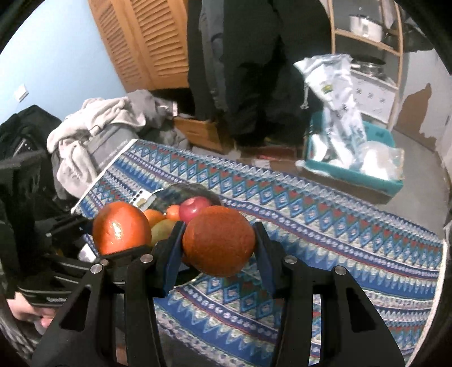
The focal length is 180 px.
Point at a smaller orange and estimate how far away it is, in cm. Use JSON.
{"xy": [219, 244], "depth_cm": 8.9}
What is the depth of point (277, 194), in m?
0.356
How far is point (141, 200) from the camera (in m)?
0.456
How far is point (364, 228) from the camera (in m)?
0.263
